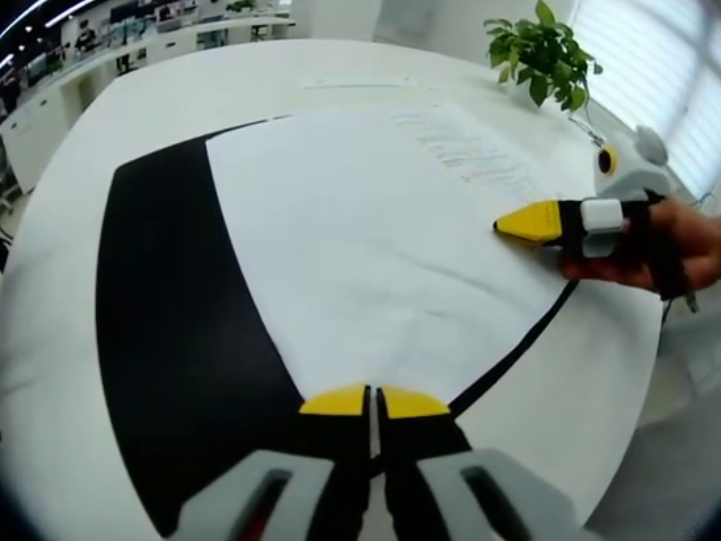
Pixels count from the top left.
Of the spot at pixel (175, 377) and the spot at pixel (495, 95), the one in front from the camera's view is the spot at pixel (175, 377).
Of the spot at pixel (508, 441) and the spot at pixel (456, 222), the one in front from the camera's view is the spot at pixel (508, 441).
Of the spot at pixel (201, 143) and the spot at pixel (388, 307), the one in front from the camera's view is the spot at pixel (388, 307).
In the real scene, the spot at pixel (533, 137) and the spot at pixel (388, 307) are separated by 0.514 m, point to point.
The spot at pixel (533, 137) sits 0.425 m from the camera.
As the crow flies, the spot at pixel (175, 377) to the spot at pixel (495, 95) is 0.872 m.
